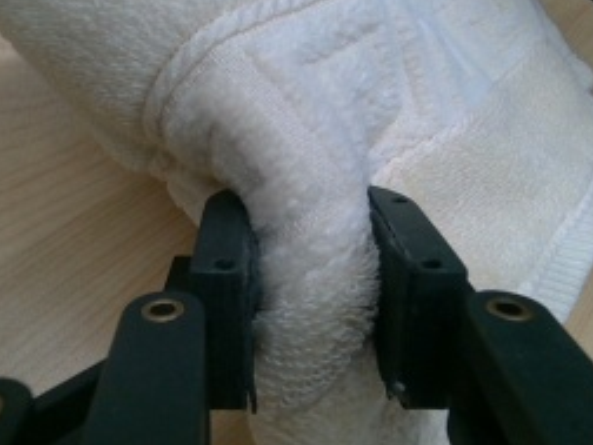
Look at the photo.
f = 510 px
<question>What's farther from the viewpoint: point (584, 17) or point (318, 5)?</question>
<answer>point (584, 17)</answer>
<question>Less than 6 centimeters from the camera: is that where point (351, 149) is? Yes or no?</question>
<answer>No</answer>
<question>What's the z-distance of point (8, 191) from the camera, in centimetres? Digits only.</question>
<answer>14.8</answer>
<question>How far away from the viewer does point (427, 441) sit, in centimetres? Digits only.</question>
<answer>9.7</answer>
<question>hey which is further back, point (568, 248) or point (236, 344)</question>
<answer>point (568, 248)</answer>
